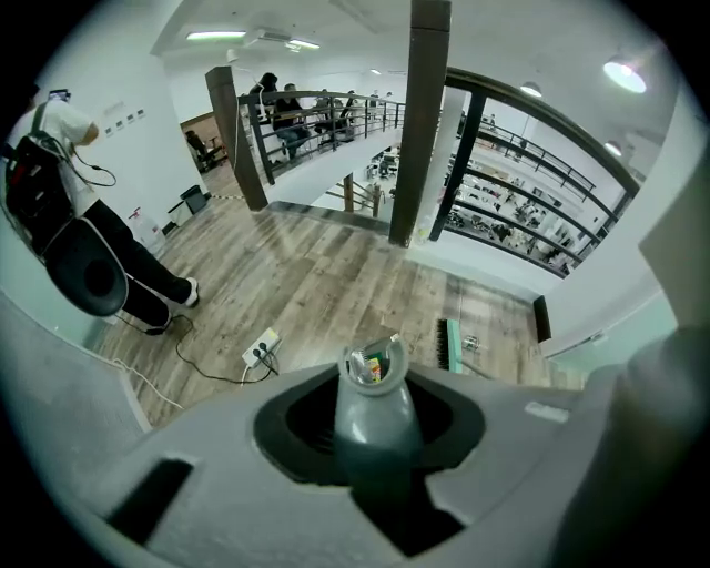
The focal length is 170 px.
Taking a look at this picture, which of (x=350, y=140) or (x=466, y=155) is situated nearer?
(x=466, y=155)

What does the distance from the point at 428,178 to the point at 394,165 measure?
7173 millimetres

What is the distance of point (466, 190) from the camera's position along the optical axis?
550.1cm

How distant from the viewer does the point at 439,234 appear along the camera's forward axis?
99.0 cm

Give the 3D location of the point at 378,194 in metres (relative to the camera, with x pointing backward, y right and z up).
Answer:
(-4.739, 0.573, 2.637)

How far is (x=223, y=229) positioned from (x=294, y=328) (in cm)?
135.3

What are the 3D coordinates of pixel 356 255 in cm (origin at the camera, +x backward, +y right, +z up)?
(-109.1, -2.1, 17.0)

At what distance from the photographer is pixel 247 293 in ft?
3.02

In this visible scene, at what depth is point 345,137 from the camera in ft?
9.16

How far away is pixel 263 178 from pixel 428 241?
6.329 ft

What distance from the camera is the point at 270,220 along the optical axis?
4.452ft

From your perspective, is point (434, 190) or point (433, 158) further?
point (434, 190)

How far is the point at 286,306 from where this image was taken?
0.88 m

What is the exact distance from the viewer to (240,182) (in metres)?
1.22

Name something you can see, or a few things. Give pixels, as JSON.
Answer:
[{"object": "grey pan handle", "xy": [375, 427]}]

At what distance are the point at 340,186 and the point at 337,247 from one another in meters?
2.52

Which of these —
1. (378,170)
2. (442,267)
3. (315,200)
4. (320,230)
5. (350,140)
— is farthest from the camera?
(378,170)

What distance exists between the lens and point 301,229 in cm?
126.3
